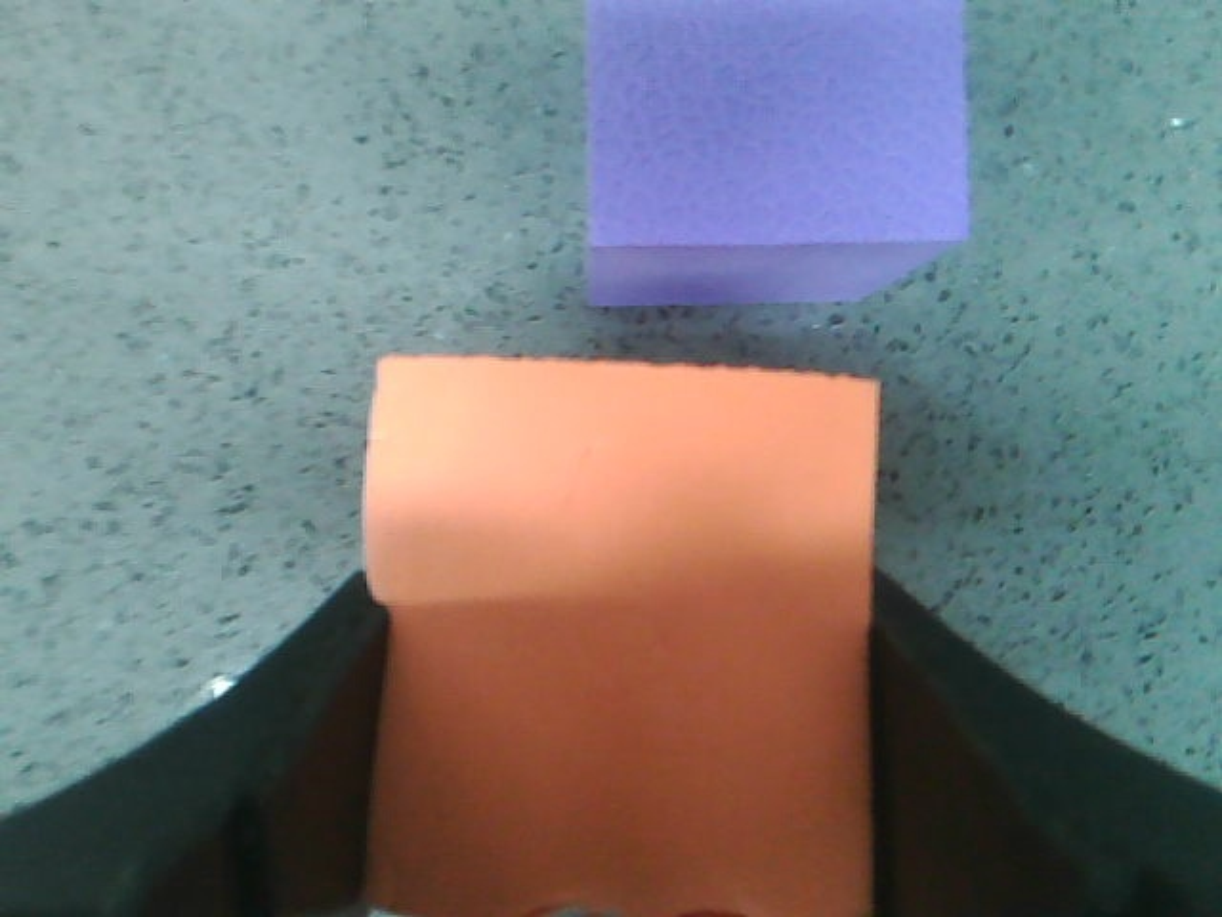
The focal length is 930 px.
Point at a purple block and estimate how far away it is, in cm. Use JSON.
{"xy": [778, 142], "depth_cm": 14.9}
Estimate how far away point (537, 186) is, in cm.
20.9
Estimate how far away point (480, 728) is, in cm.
10.1
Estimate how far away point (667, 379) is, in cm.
10.4
